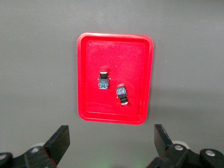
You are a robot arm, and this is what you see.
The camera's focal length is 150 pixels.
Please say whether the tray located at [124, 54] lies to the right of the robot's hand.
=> yes
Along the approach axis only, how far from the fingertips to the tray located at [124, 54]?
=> 15.1 in
